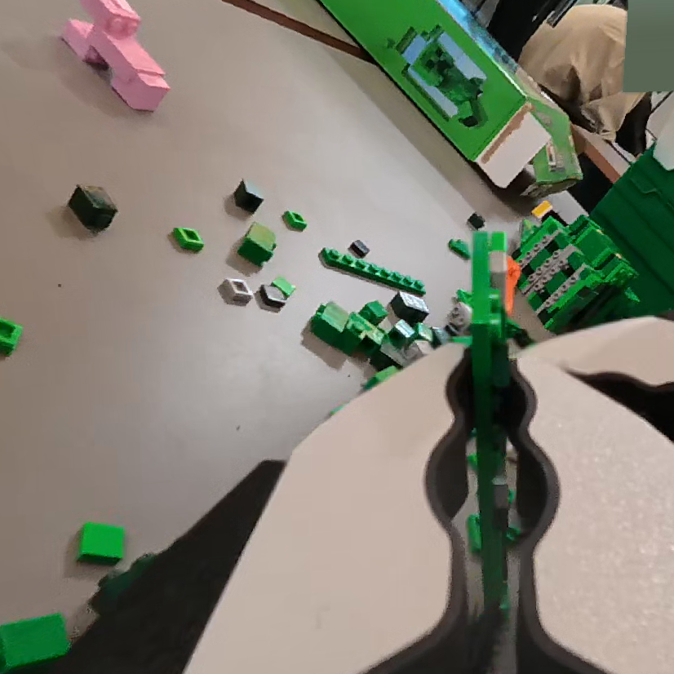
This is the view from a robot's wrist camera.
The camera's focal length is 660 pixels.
The depth of the spot at (440, 535) is 3.1 in.
Going straight from the spot at (124, 566) to the spot at (440, 535) covers 3.8 in.
The spot at (526, 423) sits deeper in the scene than the spot at (591, 538), by 0.9 in.
